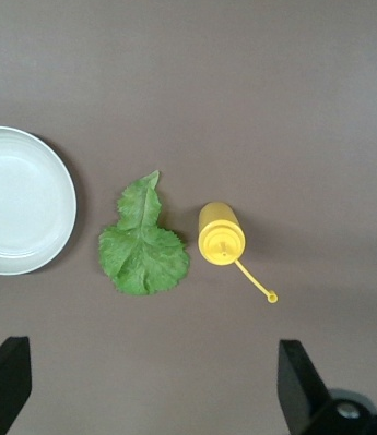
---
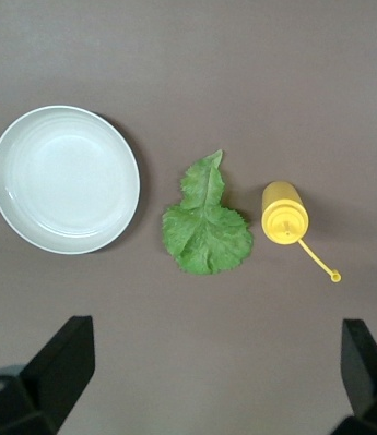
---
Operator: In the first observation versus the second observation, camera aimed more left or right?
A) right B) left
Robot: A
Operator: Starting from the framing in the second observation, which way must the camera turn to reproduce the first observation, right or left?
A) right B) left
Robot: A
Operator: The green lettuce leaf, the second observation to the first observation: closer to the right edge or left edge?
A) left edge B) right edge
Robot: A
